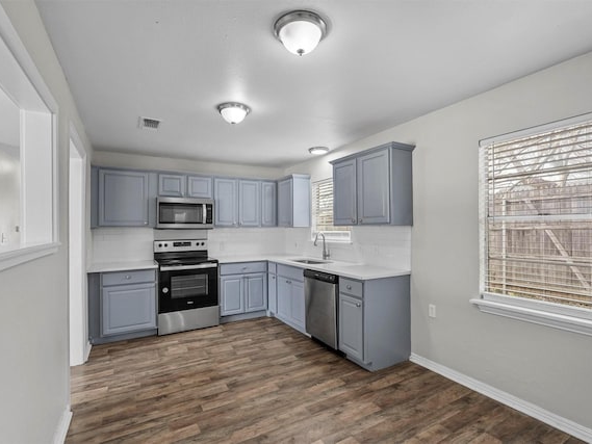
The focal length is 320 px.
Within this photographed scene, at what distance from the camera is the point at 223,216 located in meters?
4.91

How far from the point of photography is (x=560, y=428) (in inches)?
84.4

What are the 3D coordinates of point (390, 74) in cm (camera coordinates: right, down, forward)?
(68, -106, 229)

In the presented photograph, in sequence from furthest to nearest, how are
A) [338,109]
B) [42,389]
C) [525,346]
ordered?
[338,109] > [525,346] > [42,389]

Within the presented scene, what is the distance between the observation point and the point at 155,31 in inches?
69.4

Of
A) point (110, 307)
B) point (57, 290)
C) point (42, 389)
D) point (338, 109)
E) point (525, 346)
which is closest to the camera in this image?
point (42, 389)

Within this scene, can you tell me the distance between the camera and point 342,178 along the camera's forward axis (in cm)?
374

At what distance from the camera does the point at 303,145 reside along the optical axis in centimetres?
417

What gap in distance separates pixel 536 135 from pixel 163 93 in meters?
2.87

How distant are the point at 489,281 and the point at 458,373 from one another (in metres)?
0.88

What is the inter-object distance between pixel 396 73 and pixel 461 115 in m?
0.90

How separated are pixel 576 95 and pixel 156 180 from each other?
4.43m

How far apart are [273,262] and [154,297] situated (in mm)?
1649

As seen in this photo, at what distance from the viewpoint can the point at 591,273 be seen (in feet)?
6.79

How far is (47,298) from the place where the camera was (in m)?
1.76

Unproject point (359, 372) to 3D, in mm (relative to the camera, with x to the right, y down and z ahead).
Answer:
(596, 1417, 2988)

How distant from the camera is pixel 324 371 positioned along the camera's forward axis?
301 cm

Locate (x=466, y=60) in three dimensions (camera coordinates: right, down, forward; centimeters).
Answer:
(113, -107, 211)

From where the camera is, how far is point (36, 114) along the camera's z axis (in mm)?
1790

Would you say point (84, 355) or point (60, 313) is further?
point (84, 355)

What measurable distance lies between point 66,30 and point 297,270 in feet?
10.4

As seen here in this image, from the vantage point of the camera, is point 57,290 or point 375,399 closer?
point 57,290

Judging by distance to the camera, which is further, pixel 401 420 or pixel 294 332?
pixel 294 332
